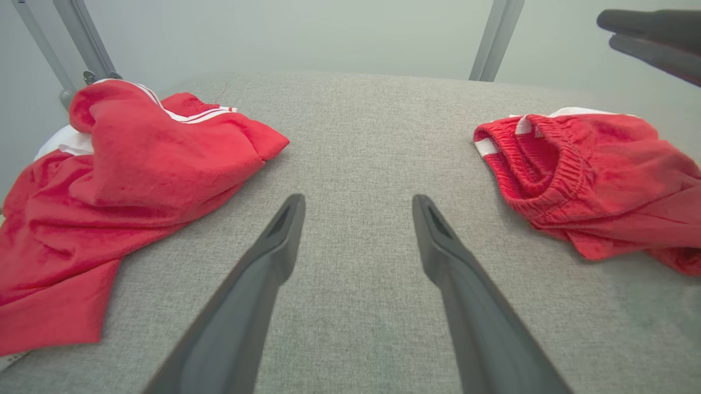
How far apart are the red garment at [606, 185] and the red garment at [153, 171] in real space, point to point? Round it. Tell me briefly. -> Going straight from the red garment at [606, 185] to the red garment at [153, 171] covers 11 inches.
